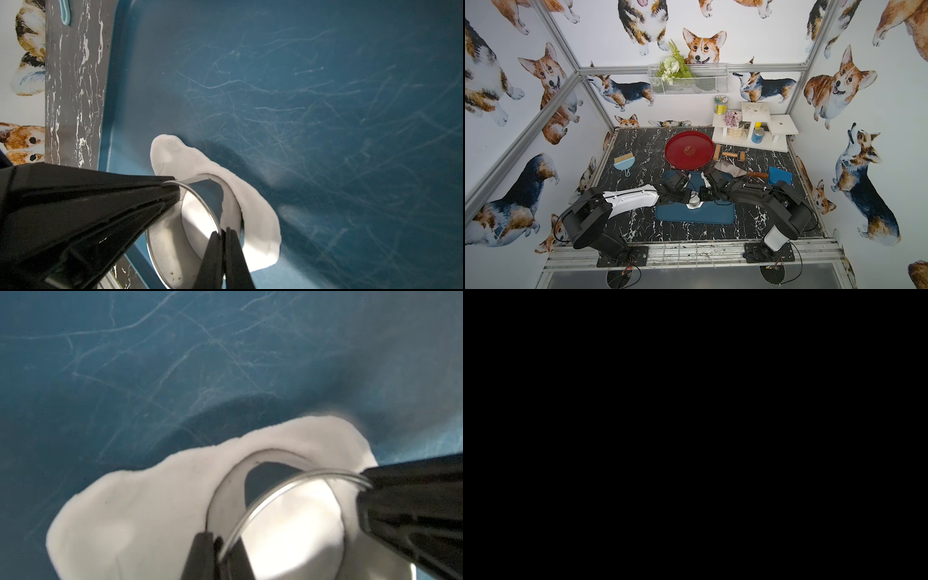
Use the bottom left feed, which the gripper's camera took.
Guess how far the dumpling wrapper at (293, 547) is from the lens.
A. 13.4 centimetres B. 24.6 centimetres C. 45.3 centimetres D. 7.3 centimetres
A.
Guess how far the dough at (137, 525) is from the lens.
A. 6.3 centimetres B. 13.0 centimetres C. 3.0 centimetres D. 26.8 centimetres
B.
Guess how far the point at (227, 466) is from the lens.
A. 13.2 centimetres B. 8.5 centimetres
A.
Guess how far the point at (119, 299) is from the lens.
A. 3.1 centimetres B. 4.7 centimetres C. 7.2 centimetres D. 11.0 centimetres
D.
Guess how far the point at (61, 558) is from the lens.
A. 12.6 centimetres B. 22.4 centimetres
A.
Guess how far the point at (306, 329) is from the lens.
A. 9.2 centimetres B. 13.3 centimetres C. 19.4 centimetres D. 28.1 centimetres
B.
